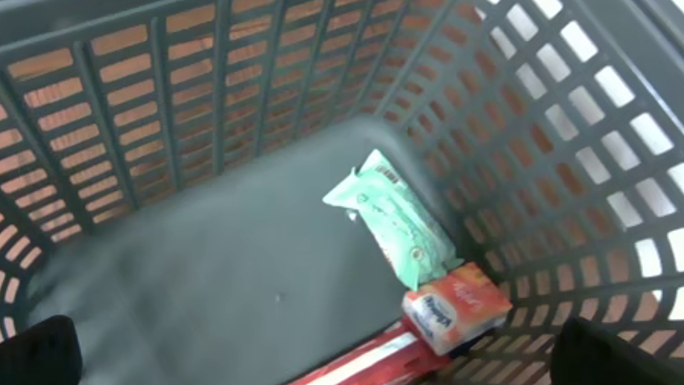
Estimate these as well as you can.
pixel 48,362 vs pixel 190,376, which is further away
Pixel 190,376
Where along the depth axis is pixel 402,145, counting from the camera? A rough figure will do. Say it as you would aloud.
Nineteen inches
From this vantage point, how far off is pixel 154,321? A rough figure will do. Say it as you would aloud.
Fifteen inches
How far is pixel 402,145 located from pixel 325,294? A rough figure will do. Say it as you would aloud.
Six inches
Depth to pixel 412,252, please. A rough figure will do. Say it as you would aloud.
Sixteen inches
Need depth of pixel 325,294 from the camera. A rough figure will do. Say it as you would aloud.
Sixteen inches
